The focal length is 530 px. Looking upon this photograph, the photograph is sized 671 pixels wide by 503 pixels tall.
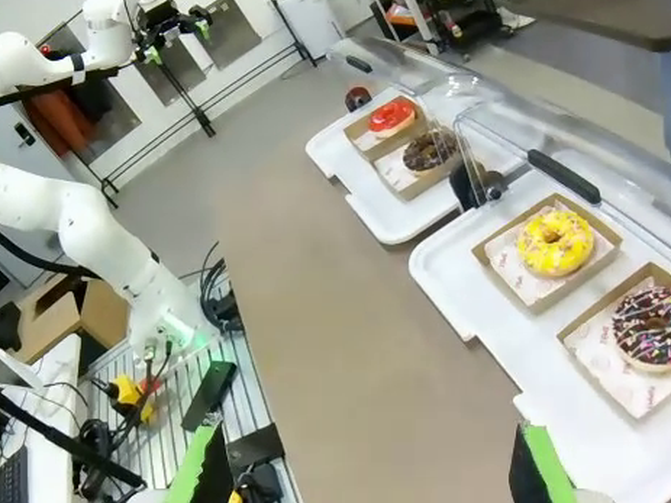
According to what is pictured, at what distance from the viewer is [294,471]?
22.99 inches

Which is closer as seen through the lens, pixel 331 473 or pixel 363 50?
pixel 331 473

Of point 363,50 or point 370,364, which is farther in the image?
point 363,50

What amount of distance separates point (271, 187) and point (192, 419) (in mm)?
493

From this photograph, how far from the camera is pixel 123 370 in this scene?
1.154 m

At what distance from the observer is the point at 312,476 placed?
0.569 meters

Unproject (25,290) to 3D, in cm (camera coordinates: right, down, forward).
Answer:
(-262.0, 28.6, 390.7)

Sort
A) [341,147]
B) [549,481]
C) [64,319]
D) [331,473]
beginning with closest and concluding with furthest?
[549,481] < [331,473] < [341,147] < [64,319]

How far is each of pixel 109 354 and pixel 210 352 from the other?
15.90 inches

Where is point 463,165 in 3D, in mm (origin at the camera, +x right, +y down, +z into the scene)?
(174, -119, 702)

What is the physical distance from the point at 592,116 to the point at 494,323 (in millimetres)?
1942

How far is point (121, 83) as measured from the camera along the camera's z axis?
3846 mm

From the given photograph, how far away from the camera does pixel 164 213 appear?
11.067ft

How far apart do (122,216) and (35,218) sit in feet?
10.201

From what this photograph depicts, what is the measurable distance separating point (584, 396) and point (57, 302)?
283.7cm

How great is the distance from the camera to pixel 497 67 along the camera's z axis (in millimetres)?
2809

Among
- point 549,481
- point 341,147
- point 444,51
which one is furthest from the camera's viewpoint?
point 444,51

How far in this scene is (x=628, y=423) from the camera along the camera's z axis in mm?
428

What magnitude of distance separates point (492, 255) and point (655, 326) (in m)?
0.244

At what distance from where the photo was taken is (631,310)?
0.469 meters

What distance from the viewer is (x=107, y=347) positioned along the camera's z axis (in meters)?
2.550

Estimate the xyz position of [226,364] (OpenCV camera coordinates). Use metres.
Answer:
(-0.211, 0.216, 0.985)

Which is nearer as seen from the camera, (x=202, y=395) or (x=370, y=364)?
(x=370, y=364)
